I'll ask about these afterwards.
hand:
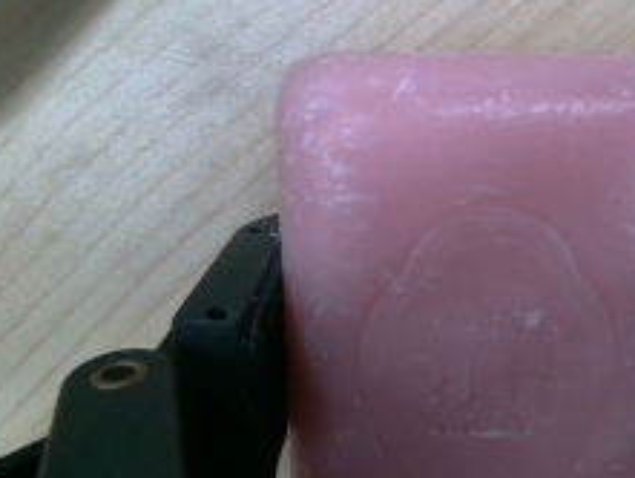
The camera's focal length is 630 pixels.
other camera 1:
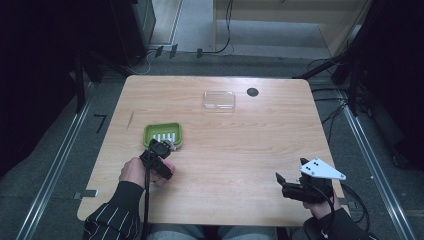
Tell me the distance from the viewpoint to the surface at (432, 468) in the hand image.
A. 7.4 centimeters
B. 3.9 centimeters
A
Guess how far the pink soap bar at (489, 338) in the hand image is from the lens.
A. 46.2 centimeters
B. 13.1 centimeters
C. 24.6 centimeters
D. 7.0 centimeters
D
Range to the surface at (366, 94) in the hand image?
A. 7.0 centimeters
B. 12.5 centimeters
A
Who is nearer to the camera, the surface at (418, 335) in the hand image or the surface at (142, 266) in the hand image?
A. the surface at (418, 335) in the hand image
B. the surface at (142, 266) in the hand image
A
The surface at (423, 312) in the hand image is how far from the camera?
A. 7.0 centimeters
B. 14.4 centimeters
A
